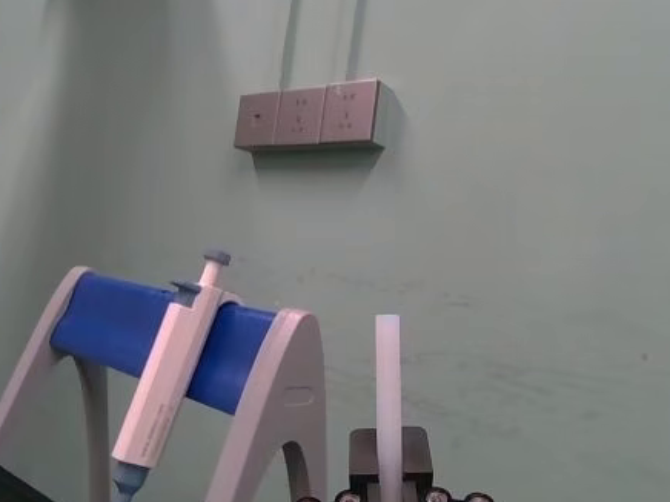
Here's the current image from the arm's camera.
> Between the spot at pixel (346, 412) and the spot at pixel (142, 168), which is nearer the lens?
the spot at pixel (346, 412)
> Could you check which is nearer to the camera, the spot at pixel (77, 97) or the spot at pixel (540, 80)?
the spot at pixel (540, 80)
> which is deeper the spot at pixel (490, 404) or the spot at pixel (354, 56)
the spot at pixel (354, 56)
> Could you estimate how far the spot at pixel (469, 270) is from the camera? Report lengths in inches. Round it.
about 29 in
